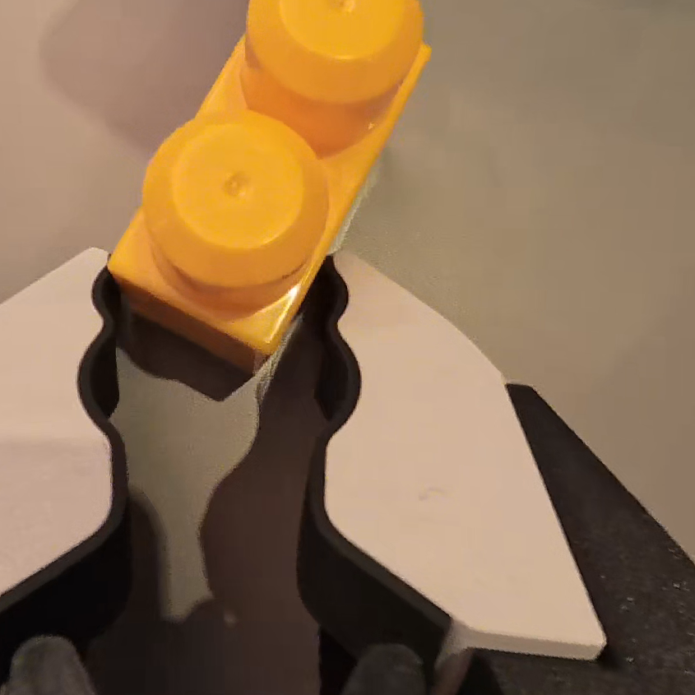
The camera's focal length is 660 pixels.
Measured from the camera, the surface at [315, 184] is 9.2 cm away.
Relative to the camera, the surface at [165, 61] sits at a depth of 14.8 cm.
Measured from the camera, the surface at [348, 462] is 8.3 cm away.
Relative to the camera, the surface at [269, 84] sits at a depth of 9.6 cm.
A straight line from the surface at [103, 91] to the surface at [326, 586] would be 12.3 cm long.
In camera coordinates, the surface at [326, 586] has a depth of 7.6 cm.
